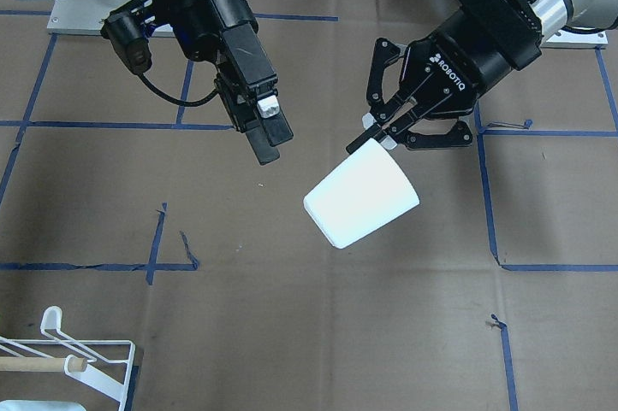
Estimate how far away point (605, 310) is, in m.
0.84
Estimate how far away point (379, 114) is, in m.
0.53
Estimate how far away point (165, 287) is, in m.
0.83
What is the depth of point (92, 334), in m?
0.79
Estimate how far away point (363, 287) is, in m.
0.84
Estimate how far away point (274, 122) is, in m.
0.51
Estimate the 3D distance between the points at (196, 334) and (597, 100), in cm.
75.1
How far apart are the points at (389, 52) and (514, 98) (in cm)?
53.7
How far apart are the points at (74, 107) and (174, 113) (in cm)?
16.0
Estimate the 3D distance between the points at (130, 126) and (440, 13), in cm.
58.0
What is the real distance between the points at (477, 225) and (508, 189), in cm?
8.3
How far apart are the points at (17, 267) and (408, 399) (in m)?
0.57
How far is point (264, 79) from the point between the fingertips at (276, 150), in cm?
8.8
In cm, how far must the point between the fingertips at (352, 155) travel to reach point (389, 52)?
9.9
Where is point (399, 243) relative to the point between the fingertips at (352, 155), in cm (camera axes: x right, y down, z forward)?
5.5, 11.7, 33.5
